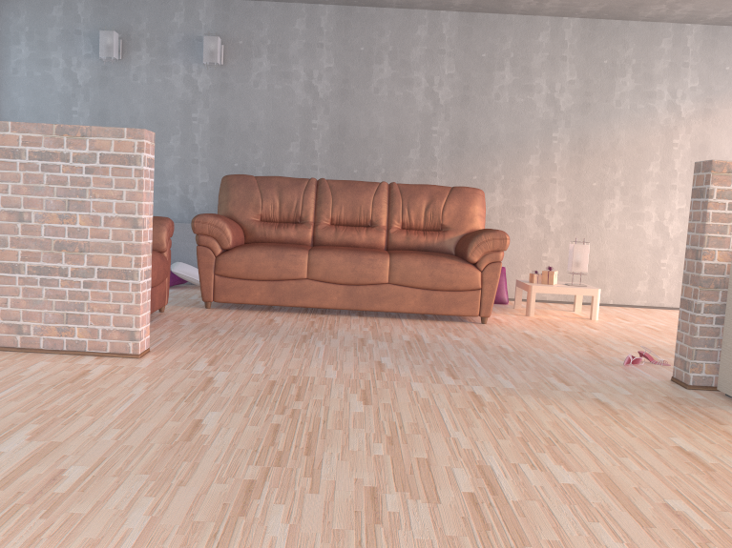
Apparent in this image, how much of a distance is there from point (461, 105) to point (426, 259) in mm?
2174

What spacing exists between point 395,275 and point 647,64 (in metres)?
3.32

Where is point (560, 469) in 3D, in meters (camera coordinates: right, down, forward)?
(0.59, 0.60, 2.57)

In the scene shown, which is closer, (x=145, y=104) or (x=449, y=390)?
(x=449, y=390)

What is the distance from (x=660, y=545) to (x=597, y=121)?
597 cm

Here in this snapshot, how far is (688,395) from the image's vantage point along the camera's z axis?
3.81m

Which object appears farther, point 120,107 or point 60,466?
point 120,107

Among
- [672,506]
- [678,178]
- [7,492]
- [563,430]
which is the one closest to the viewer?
[7,492]

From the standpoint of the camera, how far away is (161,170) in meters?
7.46

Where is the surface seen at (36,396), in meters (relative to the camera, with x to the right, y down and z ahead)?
(-1.21, 0.45, 3.07)

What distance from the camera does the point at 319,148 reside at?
7470 mm

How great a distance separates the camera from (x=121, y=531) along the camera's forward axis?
1.88m

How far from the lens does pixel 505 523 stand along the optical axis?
2.09 m

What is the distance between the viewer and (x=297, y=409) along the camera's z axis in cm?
312

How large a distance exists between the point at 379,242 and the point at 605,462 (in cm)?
386

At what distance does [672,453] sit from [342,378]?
144 cm

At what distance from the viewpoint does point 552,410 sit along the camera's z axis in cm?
336

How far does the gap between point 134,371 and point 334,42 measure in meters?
4.55

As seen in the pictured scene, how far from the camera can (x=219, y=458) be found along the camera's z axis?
2.46m

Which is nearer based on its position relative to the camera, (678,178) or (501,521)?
(501,521)

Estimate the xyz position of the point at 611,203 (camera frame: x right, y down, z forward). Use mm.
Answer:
(2157, -618, 7553)

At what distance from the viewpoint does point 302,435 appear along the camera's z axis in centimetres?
278

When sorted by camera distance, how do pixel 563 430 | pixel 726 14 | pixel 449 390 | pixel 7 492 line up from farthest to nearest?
pixel 726 14
pixel 449 390
pixel 563 430
pixel 7 492
